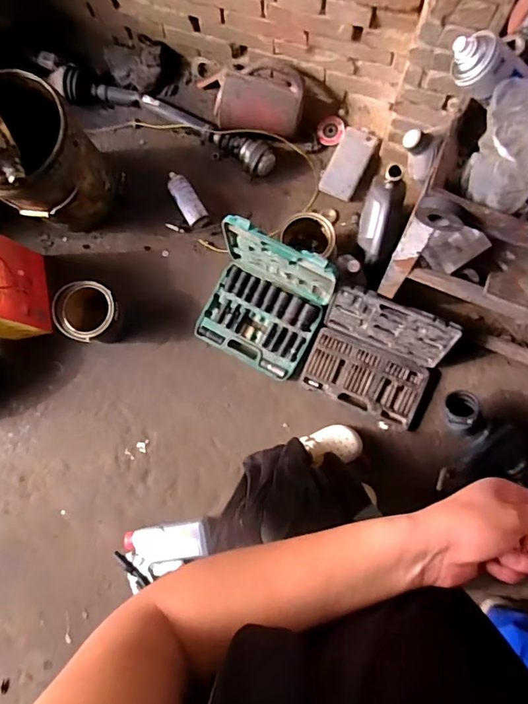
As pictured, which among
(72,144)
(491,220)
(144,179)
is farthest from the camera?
(144,179)

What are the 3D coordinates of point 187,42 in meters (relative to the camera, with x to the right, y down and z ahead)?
(-0.228, -0.915, 1.396)

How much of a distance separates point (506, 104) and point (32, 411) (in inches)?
56.23

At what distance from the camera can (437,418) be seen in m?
1.358

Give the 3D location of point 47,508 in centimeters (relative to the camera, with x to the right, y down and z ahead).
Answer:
(-65.6, 47.4, 142.7)

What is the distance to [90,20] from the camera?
1.432m

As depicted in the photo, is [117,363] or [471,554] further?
[117,363]

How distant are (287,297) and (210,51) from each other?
0.768 meters

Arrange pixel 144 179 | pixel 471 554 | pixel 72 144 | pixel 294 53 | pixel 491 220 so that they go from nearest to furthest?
pixel 471 554 < pixel 491 220 < pixel 72 144 < pixel 294 53 < pixel 144 179

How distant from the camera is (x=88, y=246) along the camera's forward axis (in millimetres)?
1490

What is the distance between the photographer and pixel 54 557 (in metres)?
1.395

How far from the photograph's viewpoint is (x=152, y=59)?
1459 mm

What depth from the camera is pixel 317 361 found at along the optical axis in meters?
1.372

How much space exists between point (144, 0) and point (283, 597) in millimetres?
1538

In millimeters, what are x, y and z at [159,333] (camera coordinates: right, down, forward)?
(-323, -58, 1457)

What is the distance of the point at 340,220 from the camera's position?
1.425 m

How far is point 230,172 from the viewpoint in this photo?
1.499 meters

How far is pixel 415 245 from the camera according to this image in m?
0.843

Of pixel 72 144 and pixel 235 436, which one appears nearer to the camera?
pixel 72 144

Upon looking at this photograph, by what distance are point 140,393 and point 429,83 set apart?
3.667 feet

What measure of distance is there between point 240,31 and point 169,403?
106.6cm

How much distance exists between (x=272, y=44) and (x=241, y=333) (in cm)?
79.8

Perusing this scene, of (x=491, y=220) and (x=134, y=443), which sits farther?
(x=134, y=443)
